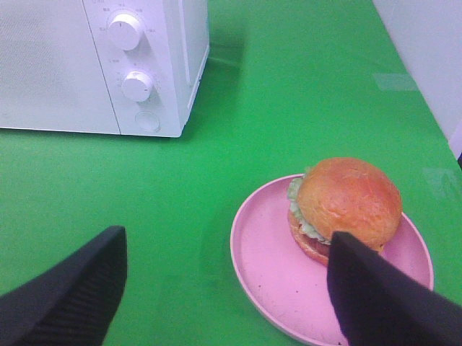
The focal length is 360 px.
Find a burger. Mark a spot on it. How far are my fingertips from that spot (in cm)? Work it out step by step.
Where the fingertips would meet: at (232, 253), depth ~ 12.0 cm
Burger: at (346, 205), depth ~ 32.6 cm
Forward = object depth - fingertip depth = 32.6 - 12.0 = 20.6 cm
Right of the fingertips ~ 10.4 cm
Down from the fingertips ~ 1.0 cm
Straight-line distance = sqrt(forward**2 + right**2 + down**2) = sqrt(20.6**2 + 10.4**2 + 1.0**2) = 23.1 cm
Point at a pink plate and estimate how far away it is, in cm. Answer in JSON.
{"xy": [271, 270], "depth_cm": 38.7}
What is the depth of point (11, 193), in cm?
48.6
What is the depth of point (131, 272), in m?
0.400
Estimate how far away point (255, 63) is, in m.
0.722
